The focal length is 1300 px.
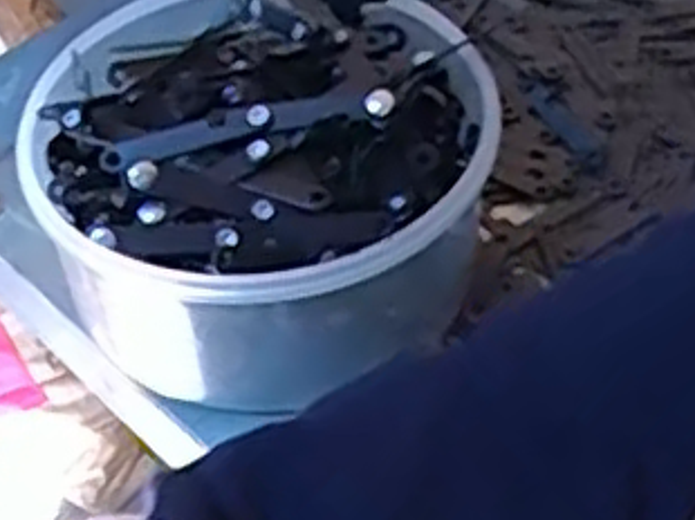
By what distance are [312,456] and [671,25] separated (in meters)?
0.306

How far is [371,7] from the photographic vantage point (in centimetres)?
45.5

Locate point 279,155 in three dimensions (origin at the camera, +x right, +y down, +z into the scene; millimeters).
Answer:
(-21, -31, 394)

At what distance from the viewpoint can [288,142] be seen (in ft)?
1.292

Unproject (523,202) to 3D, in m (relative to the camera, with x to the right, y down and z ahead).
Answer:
(0.063, -0.020, 0.471)

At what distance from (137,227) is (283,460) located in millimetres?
116

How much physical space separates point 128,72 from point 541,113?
16.5cm

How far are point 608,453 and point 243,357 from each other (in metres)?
0.134

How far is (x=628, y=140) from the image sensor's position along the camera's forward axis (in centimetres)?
48.6

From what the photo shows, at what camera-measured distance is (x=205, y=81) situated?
16.45 inches

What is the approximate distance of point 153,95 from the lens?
413 mm

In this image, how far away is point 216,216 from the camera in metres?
0.387

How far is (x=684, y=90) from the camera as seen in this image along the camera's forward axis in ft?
1.641

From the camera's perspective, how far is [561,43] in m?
0.526

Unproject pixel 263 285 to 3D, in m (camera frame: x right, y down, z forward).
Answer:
(-0.023, 0.007, 0.362)

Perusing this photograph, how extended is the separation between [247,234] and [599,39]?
0.209m

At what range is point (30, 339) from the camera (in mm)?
1313
